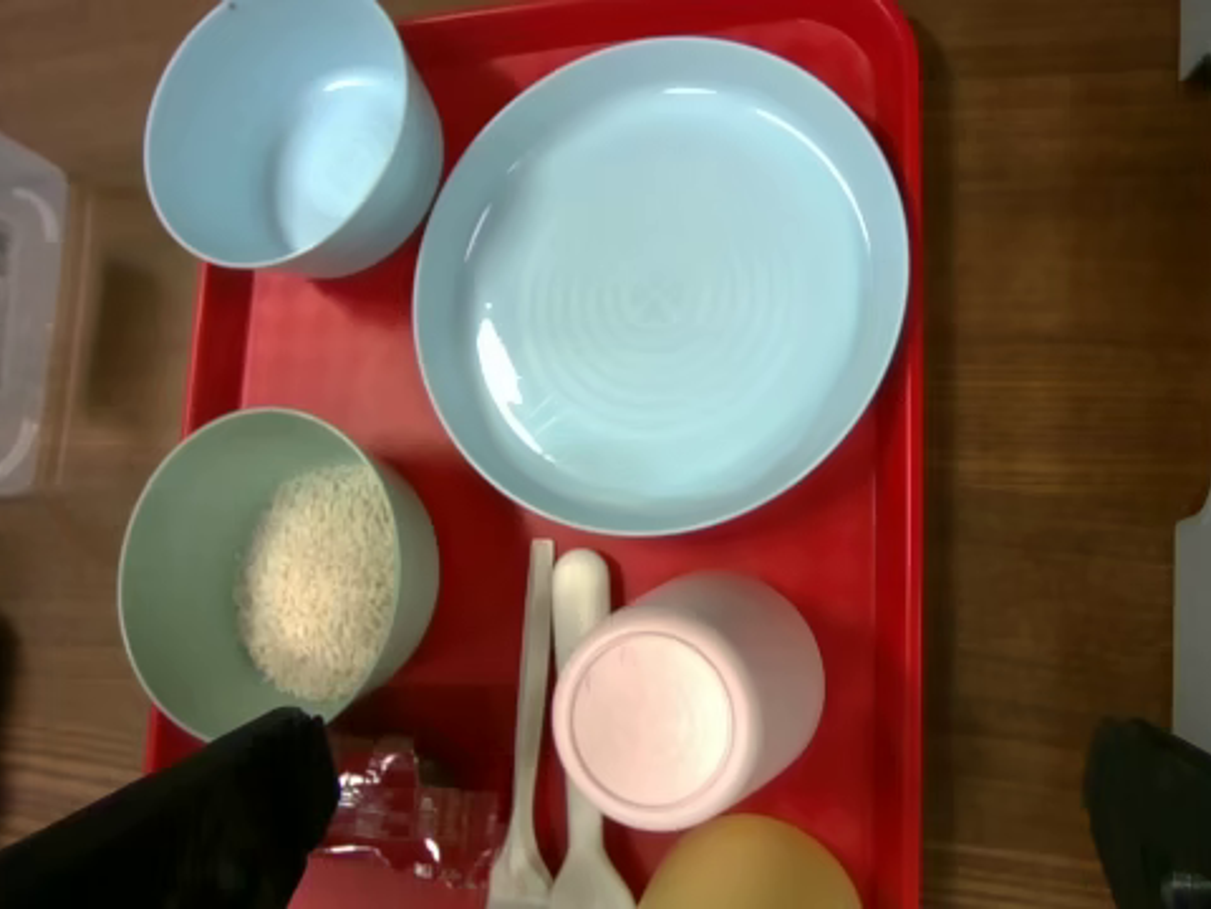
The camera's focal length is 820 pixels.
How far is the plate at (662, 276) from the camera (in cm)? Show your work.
Actual size ≈ 18.4 cm
Opposite edges: (417, 286), (906, 286)
Apparent size = 906 − 417 = 489 px
Depth = focal length × actual size ÷ apparent size = 820 × 18.4 ÷ 489 = 30.9 cm
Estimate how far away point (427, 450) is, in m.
0.330
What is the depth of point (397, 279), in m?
0.344
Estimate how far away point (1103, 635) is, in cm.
26.7
